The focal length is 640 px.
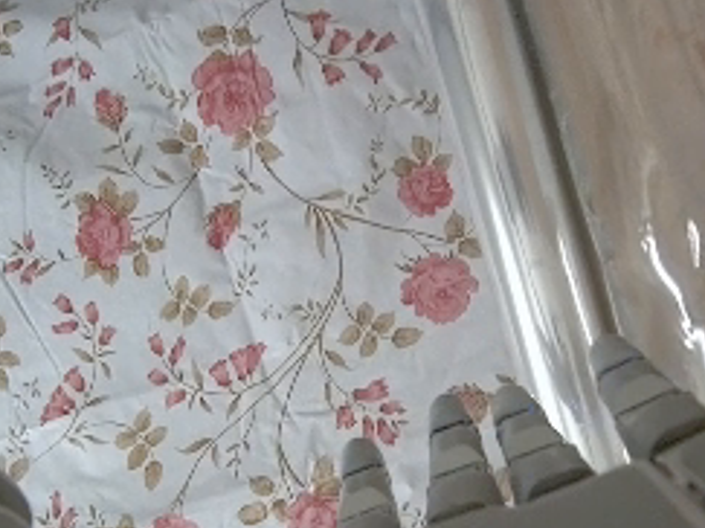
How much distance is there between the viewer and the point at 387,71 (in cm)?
63.3

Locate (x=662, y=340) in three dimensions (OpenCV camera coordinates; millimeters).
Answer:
(108, 25, 223)

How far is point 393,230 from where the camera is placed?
58.9 centimetres

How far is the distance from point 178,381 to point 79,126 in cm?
26.6

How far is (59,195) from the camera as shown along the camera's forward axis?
2.143ft

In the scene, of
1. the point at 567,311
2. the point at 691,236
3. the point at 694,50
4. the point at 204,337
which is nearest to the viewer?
the point at 694,50

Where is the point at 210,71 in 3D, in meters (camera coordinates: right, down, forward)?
(-0.141, -0.171, 0.667)

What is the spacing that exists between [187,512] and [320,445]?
129 mm

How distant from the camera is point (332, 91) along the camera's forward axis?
25.12 inches

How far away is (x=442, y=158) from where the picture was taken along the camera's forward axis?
0.60 meters

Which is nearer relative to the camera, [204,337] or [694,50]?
[694,50]

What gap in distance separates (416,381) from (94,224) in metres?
0.35

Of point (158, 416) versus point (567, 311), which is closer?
point (567, 311)

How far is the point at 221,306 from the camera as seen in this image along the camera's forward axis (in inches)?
23.98

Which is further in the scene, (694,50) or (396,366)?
(396,366)

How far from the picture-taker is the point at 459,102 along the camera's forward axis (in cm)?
31.1

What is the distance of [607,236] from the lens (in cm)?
25.8

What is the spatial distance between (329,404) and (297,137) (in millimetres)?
238

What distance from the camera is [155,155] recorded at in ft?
2.15

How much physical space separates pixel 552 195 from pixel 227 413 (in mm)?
379

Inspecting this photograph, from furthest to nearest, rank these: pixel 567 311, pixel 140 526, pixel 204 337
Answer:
pixel 204 337
pixel 140 526
pixel 567 311

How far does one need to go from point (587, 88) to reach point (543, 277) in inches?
2.96

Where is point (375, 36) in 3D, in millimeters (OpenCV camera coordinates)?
(22, -195, 645)
